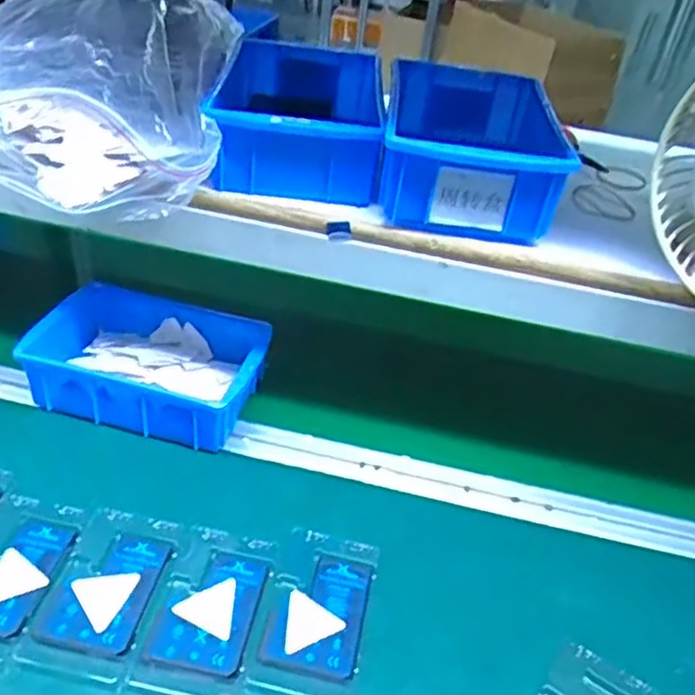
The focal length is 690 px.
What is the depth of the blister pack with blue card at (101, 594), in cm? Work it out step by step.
Endpoints: (14, 545), (169, 545)
Real span ≈ 11.2 cm
Span in the image = 169 - 14 = 155 px
Depth = focal length · real span / span in the image = 690 · 11.2 / 155 = 49.9 cm
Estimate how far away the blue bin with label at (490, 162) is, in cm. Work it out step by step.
Endpoints: (384, 140), (579, 167)
Real span ≈ 16.1 cm
Span in the image = √((579 - 384)² + (167 - 140)²) = 197 px
Depth = focal length · real span / span in the image = 690 · 16.1 / 197 = 56.4 cm
